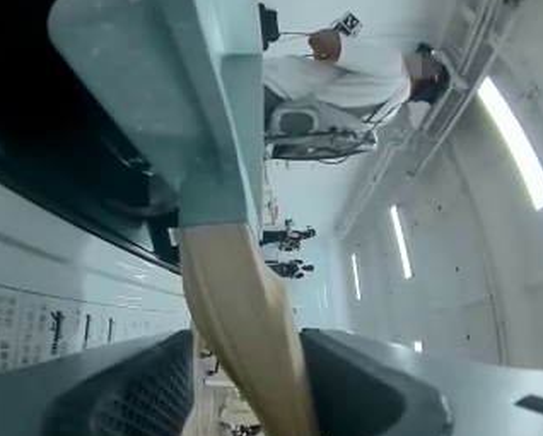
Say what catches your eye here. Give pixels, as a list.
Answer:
- handle (246, 324)

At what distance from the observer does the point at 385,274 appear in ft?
19.598

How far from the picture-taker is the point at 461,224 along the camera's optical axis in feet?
11.028

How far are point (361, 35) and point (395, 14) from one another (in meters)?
0.457

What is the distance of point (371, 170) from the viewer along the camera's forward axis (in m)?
4.924

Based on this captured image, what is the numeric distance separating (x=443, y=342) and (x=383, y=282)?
233.7cm

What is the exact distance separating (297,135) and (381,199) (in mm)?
4922

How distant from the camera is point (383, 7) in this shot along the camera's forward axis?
88.21 inches

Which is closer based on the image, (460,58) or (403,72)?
(403,72)

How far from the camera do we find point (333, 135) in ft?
2.652

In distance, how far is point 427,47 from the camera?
2643mm

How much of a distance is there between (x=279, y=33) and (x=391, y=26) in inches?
53.07

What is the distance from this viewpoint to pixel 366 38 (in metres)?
2.589

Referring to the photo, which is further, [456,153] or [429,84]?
[456,153]

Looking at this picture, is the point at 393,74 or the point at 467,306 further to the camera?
the point at 467,306

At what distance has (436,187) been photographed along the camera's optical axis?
153.81 inches

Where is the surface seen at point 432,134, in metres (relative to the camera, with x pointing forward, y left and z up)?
(3.077, -2.151, 1.079)

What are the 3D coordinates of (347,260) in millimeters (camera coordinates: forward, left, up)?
(6492, -1943, -1090)
